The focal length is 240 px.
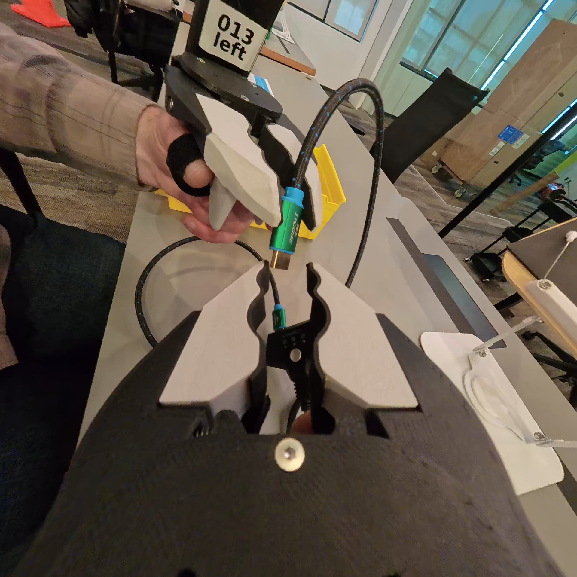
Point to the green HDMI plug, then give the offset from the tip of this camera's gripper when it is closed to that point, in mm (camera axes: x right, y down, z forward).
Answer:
(285,223), offset (-2, -18, -32)

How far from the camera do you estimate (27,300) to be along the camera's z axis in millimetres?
264

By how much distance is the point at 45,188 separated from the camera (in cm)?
117.3

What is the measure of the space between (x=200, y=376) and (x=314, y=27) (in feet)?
17.89

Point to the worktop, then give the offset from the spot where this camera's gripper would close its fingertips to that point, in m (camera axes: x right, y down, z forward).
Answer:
(390, 249), offset (0.239, -0.076, 0.416)

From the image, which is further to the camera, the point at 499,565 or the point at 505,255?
the point at 505,255

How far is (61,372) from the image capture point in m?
0.27

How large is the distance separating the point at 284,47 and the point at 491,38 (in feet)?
16.76

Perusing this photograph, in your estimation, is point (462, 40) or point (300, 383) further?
point (462, 40)

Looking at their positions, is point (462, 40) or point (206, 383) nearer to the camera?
point (206, 383)

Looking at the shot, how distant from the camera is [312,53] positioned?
395.2cm

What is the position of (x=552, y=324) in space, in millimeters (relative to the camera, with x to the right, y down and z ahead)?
(313, 43, 287)

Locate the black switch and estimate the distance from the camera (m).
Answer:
[291,349], 0.269 m

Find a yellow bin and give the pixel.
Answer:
(328,190)

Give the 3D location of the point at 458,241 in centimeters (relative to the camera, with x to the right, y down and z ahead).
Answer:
(175.1, -48.1, 248.9)

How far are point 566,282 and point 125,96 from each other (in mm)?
508

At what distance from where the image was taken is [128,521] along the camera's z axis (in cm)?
4.1

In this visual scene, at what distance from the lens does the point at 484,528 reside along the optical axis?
0.134ft

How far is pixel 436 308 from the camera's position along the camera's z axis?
1.614 feet

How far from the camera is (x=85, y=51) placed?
84.34 inches

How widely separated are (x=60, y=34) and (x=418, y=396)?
3.75m
